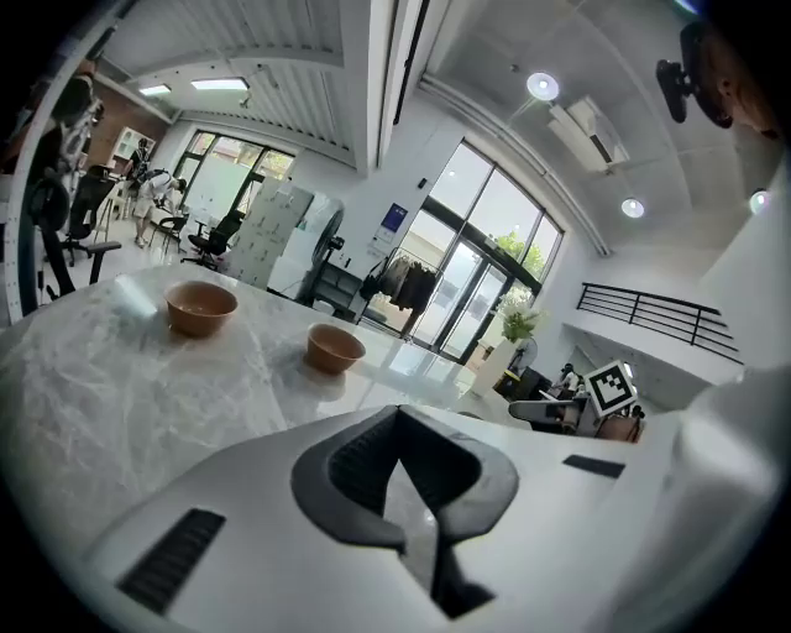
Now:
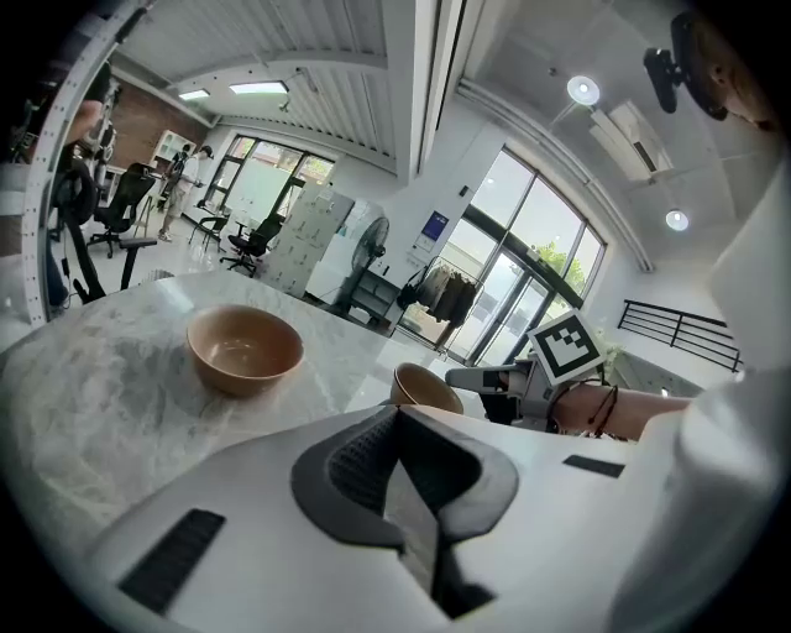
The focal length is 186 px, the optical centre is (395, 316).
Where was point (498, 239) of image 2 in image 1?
[457, 229]
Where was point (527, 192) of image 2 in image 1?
[485, 183]
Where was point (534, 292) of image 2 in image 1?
[493, 278]
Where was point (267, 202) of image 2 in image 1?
[227, 198]
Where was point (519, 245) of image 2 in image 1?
[477, 234]
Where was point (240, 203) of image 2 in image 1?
[199, 201]
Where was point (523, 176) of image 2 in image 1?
[481, 168]
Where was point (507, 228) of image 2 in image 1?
[465, 218]
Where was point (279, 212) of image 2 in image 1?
[239, 208]
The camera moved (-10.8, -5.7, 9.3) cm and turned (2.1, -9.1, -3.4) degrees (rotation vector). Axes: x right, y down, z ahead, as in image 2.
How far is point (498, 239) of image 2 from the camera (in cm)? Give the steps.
Same point in image 1: (457, 229)
Lens distortion: too large to triangulate
Depth ≈ 314.5 cm
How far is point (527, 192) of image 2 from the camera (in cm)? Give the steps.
Same point in image 1: (485, 183)
Lens distortion: too large to triangulate
Depth ≈ 292.9 cm
